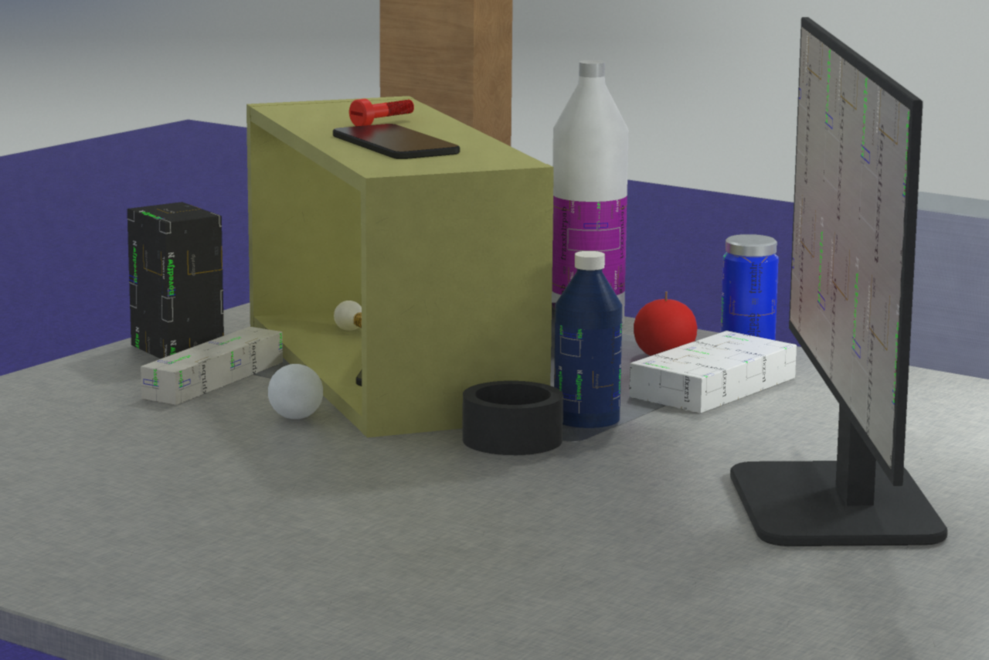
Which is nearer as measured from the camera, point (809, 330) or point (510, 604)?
point (510, 604)

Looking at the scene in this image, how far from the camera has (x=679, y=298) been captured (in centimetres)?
640.5

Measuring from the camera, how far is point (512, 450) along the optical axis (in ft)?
7.870

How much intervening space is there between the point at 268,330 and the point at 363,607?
76.8cm

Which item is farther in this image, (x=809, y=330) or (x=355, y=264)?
(x=355, y=264)

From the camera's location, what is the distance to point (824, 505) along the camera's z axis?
222.9cm

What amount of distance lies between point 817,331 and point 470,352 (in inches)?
14.32

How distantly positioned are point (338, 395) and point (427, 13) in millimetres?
1982

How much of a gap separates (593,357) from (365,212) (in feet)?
0.915

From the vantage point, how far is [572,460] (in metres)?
2.389

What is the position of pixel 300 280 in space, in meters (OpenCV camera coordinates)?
(-0.228, -0.058, 2.869)

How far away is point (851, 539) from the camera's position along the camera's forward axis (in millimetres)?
2151

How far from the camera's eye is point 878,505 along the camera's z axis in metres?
2.231

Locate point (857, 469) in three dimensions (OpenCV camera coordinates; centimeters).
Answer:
(32.9, 12.7, 222.2)

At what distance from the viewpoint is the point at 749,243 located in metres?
2.744

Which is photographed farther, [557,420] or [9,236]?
[9,236]

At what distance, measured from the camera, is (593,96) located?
9.268 feet
